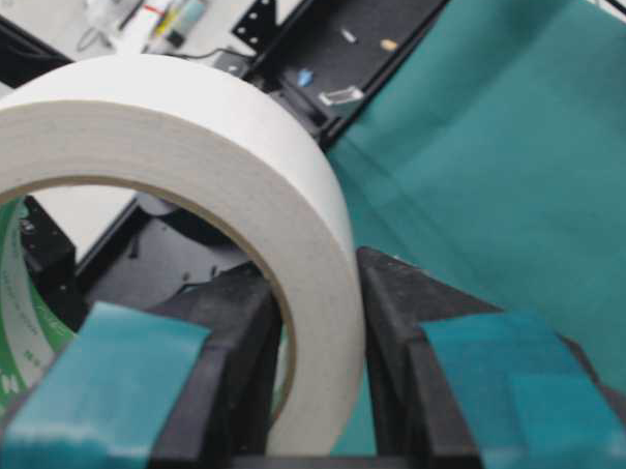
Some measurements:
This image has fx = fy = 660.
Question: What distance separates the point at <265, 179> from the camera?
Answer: about 112 millimeters

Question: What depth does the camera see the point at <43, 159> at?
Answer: about 112 millimeters

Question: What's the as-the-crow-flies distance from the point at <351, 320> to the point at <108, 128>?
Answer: about 57 millimeters

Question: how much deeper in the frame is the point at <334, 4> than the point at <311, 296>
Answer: about 604 millimeters

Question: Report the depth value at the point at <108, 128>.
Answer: about 108 millimeters

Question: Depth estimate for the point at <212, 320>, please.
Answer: about 99 millimeters

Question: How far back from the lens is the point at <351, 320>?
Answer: about 127 millimeters

